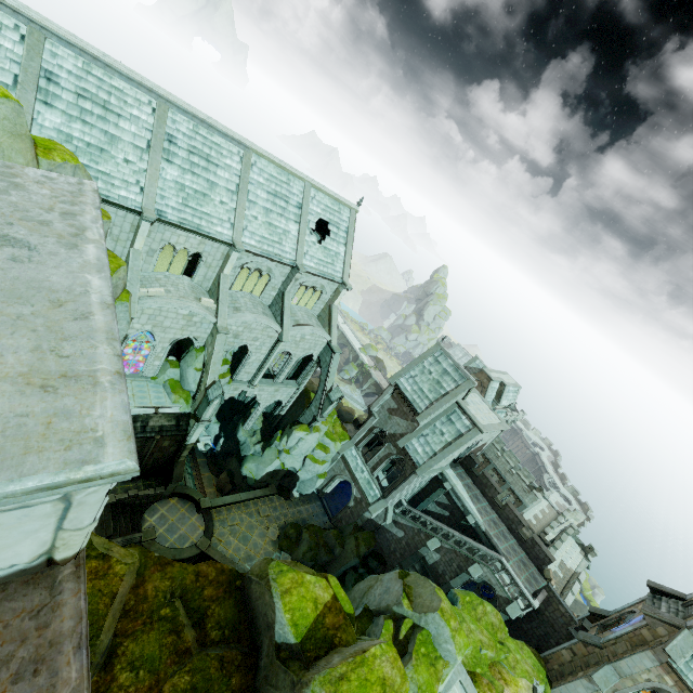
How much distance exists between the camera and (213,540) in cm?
2939

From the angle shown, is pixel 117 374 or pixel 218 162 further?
pixel 218 162

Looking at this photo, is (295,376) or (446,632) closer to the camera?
(446,632)

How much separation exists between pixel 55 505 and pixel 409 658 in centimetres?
2126

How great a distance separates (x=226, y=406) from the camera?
46.2 m

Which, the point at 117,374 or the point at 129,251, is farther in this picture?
the point at 129,251

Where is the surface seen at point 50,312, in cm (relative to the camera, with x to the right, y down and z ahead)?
(-133, -15, 156)

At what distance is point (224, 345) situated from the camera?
25891 mm

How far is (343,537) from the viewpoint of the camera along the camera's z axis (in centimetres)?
3306

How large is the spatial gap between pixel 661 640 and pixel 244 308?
1364 inches

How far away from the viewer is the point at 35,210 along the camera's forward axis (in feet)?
6.66

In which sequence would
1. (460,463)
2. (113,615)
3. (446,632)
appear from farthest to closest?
(460,463), (446,632), (113,615)

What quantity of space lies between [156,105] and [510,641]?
42202 millimetres

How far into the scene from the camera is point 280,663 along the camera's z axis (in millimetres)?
11125

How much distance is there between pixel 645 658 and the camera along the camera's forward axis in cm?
2047

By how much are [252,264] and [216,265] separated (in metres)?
2.93

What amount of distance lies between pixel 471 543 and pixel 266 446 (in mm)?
21238

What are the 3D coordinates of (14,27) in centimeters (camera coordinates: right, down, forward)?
(-1634, -1570, 1706)

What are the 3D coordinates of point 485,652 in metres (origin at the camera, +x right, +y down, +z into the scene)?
(8.57, 18.84, 21.34)

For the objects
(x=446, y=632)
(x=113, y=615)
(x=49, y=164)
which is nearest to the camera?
(x=113, y=615)

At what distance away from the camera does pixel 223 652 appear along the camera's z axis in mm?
11539

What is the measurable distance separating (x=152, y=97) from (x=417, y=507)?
39223 millimetres

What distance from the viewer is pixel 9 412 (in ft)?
3.89
